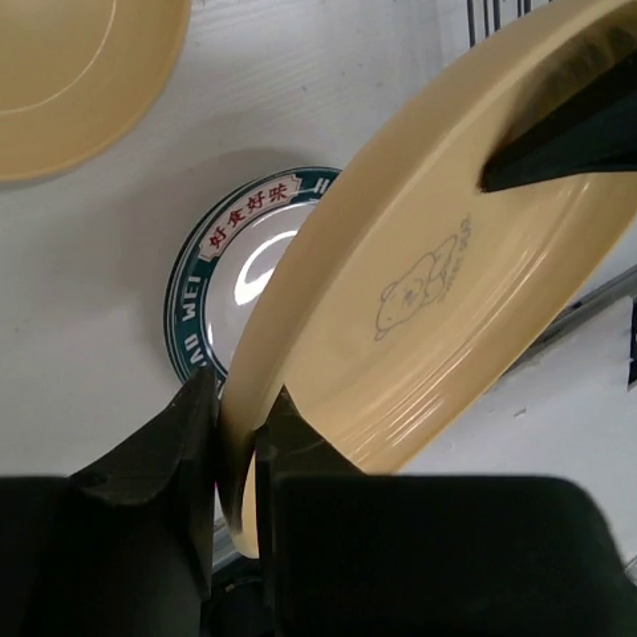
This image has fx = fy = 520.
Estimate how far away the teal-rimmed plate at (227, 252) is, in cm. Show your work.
Real size ≈ 13.4 cm
Edge pixels: (172, 367), (281, 171)
Size in the image = √((281 − 172)² + (367 − 171)²) = 224 px
Depth = focal length × real size ÷ size in the image = 520 × 13.4 ÷ 224 = 31.1 cm
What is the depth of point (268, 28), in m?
0.298
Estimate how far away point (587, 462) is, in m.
0.629
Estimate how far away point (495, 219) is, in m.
0.176
